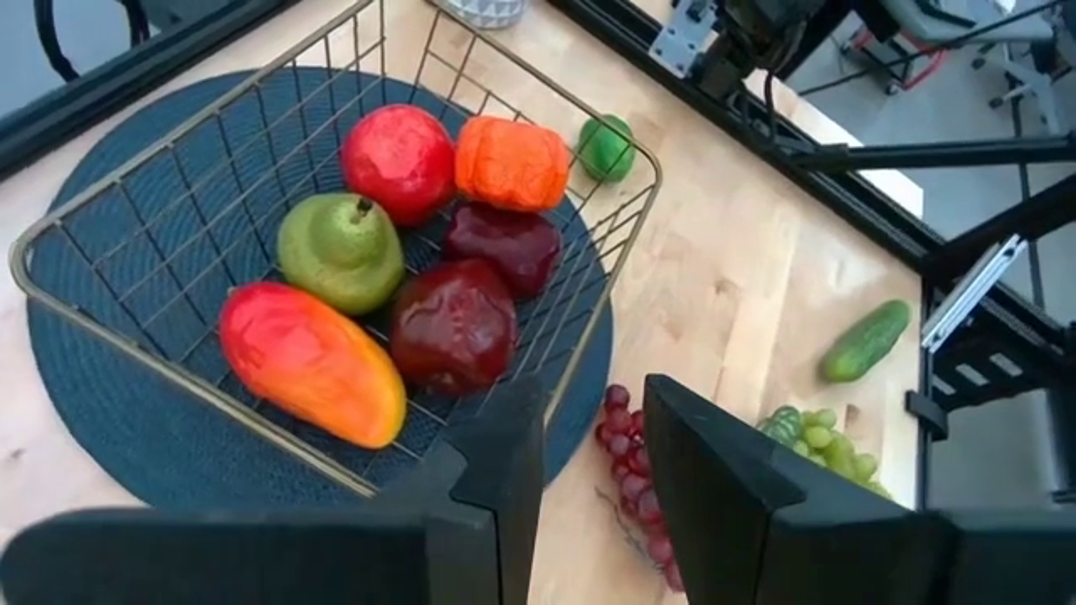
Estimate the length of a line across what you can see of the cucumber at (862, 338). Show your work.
Physical size ~ 4.0 cm
Endpoints: (851, 326), (880, 358)
Size in the image = sqrt((880 - 851)**2 + (358 - 326)**2) = 43 px
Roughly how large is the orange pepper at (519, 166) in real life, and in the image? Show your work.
Physical size ~ 7.2 cm
Endpoints: (457, 154), (567, 176)
Size in the image = sqrt((567 - 457)**2 + (176 - 154)**2) = 112 px
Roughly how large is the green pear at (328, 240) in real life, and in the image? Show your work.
Physical size ~ 7.8 cm
Endpoints: (285, 216), (401, 281)
Size in the image = sqrt((401 - 285)**2 + (281 - 216)**2) = 133 px
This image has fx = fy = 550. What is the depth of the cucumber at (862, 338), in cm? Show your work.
Depth = focal length * physical size / size in the image = 550 * 4.0 / 43 = 51.2 cm
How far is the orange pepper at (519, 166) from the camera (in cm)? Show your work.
Depth = focal length * physical size / size in the image = 550 * 7.2 / 112 = 35.4 cm
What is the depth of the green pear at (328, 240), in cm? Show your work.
Depth = focal length * physical size / size in the image = 550 * 7.8 / 133 = 32.3 cm
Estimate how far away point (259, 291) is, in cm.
30.1
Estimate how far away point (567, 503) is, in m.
0.375
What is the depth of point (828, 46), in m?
2.829
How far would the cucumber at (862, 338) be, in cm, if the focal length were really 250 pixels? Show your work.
Depth = focal length * physical size / size in the image = 250 * 4.0 / 43 = 23.3 cm
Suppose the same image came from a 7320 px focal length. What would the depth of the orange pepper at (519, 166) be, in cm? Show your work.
Depth = focal length * physical size / size in the image = 7320 * 7.2 / 112 = 470.6 cm
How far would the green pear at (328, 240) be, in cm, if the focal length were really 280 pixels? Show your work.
Depth = focal length * physical size / size in the image = 280 * 7.8 / 133 = 16.4 cm
